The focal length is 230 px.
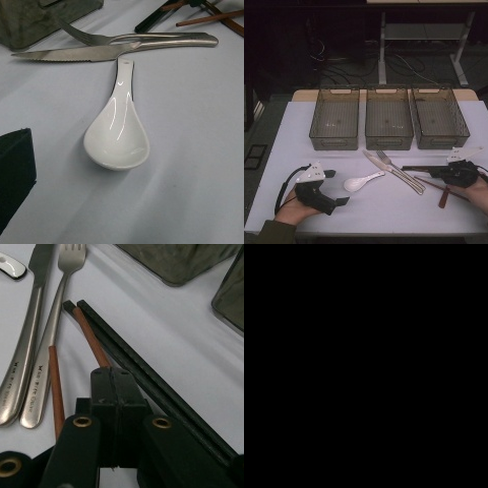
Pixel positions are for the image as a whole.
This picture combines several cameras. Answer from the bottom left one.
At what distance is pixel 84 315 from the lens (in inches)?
6.24

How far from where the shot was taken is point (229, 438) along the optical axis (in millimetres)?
124

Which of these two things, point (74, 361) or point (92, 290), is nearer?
point (74, 361)

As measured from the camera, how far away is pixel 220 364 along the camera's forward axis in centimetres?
14.6

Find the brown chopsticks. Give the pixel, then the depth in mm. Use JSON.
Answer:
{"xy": [92, 339], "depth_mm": 135}

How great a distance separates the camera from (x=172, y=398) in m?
0.125

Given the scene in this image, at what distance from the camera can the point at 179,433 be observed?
0.066 meters

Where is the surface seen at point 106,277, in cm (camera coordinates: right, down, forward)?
(-1.3, -7.1, 18.4)

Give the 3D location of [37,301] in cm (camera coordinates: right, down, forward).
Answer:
(-6.2, -4.7, 16.0)

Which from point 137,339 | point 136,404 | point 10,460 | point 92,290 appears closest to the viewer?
point 10,460

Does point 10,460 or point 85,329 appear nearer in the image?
point 10,460

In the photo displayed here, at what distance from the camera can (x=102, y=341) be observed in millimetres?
147

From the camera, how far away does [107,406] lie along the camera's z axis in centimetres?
7.2

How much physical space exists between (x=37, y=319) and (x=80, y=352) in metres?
0.040

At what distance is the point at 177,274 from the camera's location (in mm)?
171

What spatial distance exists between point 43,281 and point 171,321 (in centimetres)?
10.1

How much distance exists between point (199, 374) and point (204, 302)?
60 mm

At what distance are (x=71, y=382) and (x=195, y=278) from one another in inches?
4.97
